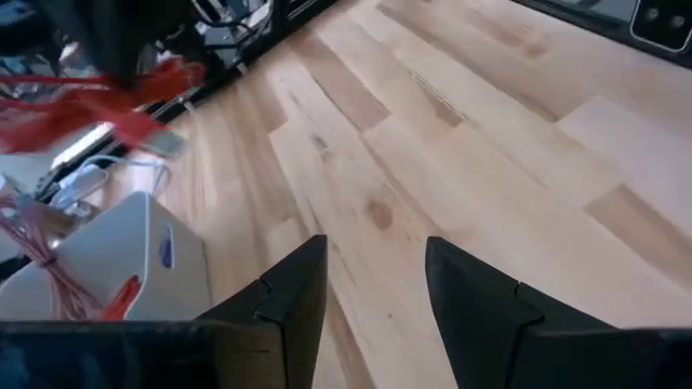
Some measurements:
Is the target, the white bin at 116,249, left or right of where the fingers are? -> Left.
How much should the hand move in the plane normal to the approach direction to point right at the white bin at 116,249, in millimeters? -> 259 millimeters left; 123 millimeters down.
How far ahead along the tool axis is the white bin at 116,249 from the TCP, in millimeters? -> 232 millimeters.
